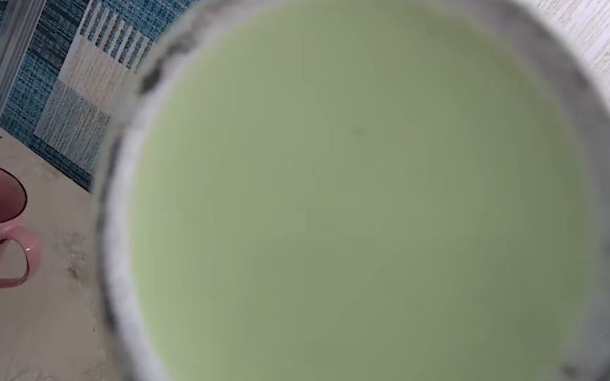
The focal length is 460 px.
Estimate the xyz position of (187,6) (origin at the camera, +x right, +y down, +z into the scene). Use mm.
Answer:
(-177, -258, 652)

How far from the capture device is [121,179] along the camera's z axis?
0.066m

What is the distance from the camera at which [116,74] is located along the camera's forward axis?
709mm

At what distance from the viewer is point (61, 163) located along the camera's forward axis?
2.571ft

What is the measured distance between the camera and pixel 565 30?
1.925ft

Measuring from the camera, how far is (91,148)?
76.4 cm

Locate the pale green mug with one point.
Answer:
(362, 241)

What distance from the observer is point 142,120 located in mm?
66

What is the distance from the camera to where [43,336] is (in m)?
0.523

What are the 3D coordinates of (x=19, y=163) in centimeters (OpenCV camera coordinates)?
(-43.2, -4.1, 68.1)

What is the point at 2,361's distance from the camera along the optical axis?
47.9 cm
